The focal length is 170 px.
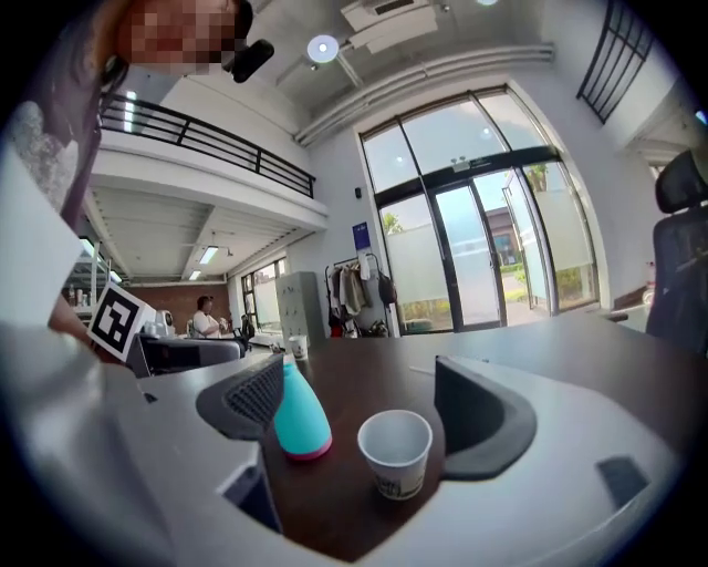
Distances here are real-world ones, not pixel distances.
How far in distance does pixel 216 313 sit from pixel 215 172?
19.434 feet

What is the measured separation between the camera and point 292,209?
261.2cm

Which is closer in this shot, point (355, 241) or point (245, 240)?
point (355, 241)

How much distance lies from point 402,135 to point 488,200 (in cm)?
206.3

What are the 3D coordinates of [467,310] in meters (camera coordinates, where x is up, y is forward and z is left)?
(-0.523, 2.262, -1.706)

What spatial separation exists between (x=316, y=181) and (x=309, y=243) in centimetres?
143.7

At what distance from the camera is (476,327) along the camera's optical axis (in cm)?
216.4

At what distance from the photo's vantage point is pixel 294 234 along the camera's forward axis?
3709mm

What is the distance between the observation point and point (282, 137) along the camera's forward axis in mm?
2926

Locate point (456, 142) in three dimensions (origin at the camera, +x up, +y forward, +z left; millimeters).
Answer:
(2318, 2154, -1726)

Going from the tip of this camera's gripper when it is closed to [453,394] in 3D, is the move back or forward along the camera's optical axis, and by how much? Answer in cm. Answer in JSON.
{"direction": "back", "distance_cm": 5.1}

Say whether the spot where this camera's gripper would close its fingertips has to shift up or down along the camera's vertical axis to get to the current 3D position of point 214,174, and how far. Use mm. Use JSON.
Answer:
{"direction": "up", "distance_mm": 1319}

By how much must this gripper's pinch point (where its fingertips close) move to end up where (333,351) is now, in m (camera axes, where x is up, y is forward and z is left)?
(-0.260, 0.552, 0.088)

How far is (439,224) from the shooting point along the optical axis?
2431 mm

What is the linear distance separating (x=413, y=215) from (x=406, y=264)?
33.39 inches

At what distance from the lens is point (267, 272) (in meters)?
5.03

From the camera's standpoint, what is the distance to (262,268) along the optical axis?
5.18 m

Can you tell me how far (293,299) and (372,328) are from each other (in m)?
1.71

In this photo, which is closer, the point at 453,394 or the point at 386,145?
the point at 453,394

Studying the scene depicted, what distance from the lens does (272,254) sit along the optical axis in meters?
4.45

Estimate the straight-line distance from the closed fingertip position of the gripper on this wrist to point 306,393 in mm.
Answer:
178

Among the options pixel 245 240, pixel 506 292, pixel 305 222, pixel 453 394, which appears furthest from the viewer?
pixel 245 240

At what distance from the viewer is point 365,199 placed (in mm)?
2819

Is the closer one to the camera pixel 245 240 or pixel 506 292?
pixel 506 292

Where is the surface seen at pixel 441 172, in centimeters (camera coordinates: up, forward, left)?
(172.0, 231.0, -141.1)

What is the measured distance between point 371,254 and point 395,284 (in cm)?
70.4

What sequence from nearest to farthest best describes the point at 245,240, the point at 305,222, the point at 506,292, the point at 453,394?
the point at 453,394 < the point at 506,292 < the point at 305,222 < the point at 245,240
